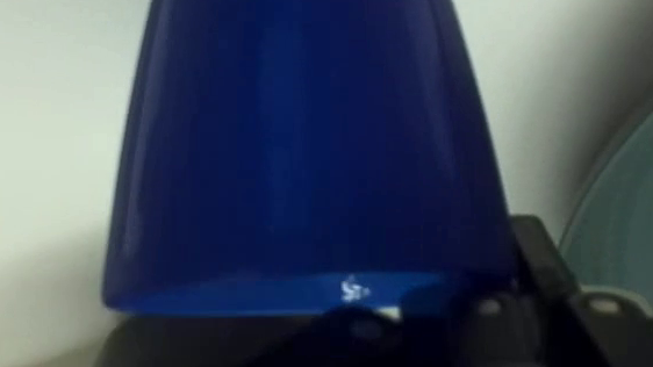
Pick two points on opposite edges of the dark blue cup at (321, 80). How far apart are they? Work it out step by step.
Actual span ≈ 6.2 cm
Endpoints: (134, 83), (474, 79)
Span in the image = √((474 − 134)² + (83 − 79)²) = 340 px
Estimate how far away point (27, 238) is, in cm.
30.6
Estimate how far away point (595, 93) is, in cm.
24.5
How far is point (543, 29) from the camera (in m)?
0.232
